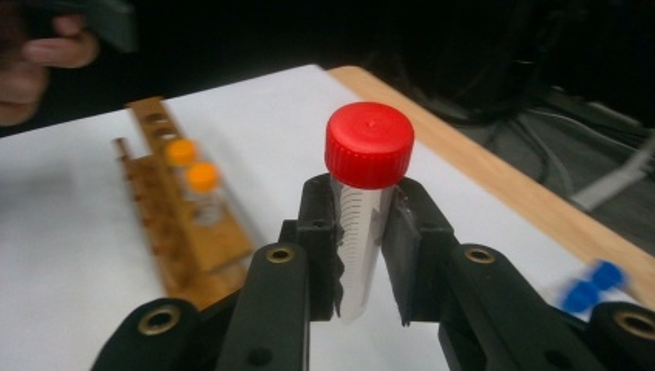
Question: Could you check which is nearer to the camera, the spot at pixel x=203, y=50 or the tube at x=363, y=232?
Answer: the tube at x=363, y=232

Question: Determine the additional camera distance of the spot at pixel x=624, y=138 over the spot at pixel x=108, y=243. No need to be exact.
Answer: approximately 49 inches

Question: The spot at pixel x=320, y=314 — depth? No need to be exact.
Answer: approximately 3 inches

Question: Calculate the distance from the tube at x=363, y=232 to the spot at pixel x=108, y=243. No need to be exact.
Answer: approximately 13 inches

